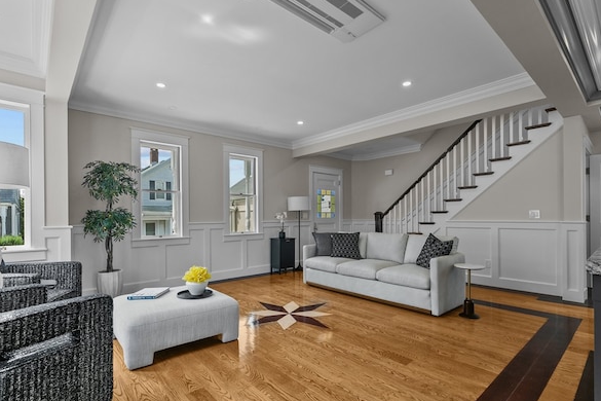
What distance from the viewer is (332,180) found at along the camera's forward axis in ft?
24.8

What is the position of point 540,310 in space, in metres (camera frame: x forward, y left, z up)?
(3.71, -2.75, -1.26)

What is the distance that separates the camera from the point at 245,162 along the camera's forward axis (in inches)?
237

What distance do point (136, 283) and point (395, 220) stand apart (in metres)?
4.71

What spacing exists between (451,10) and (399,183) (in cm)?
501

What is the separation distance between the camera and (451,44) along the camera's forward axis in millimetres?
2840

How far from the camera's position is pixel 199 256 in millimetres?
5201

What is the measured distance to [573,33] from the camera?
2.54 m

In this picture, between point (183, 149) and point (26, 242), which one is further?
point (183, 149)

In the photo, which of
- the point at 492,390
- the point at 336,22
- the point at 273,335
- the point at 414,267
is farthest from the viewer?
the point at 414,267

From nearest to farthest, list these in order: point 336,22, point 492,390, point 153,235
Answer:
point 492,390 < point 336,22 < point 153,235

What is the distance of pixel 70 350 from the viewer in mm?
1615

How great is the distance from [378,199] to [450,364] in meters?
5.31

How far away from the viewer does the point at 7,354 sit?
147 cm

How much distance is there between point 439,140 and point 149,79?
5.35 meters

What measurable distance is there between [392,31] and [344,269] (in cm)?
293

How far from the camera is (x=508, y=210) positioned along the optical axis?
15.6ft

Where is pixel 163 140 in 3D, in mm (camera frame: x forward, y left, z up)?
(4903, 2103, 921)

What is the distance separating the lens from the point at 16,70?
10.4 feet

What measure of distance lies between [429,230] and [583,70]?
3.10 meters

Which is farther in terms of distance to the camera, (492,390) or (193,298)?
(193,298)

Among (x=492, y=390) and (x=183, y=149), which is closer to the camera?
(x=492, y=390)

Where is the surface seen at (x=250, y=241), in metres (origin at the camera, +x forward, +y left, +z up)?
(5.88, 0.93, -0.75)
